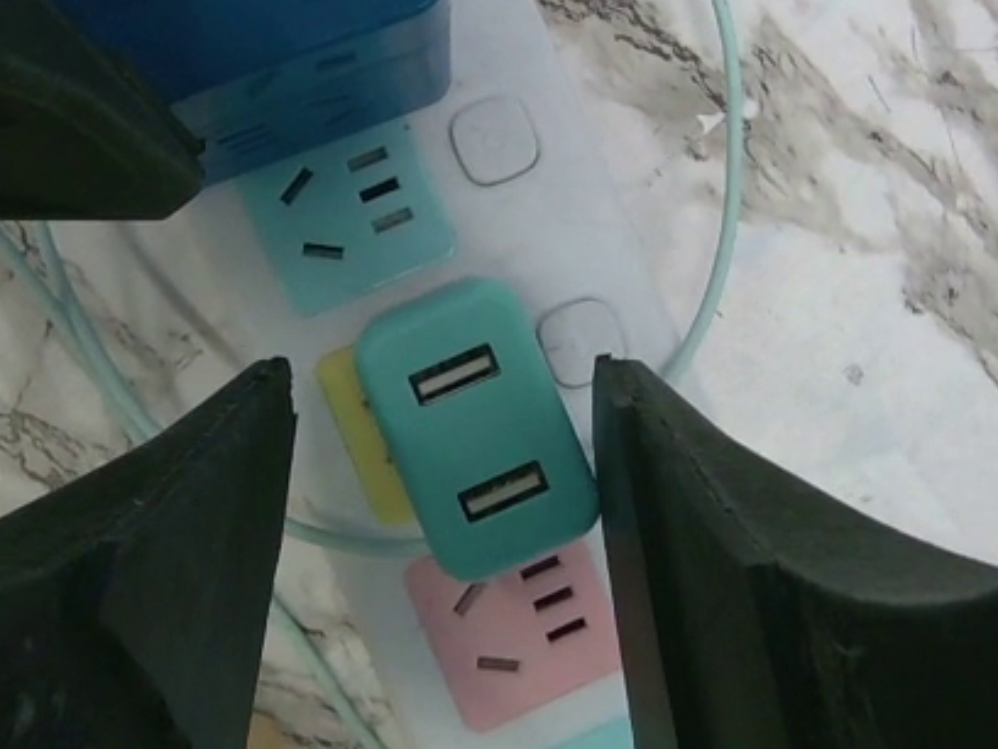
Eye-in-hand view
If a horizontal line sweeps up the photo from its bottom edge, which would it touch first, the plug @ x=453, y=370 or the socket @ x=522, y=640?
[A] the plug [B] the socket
B
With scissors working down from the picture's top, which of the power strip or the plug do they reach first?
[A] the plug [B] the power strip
B
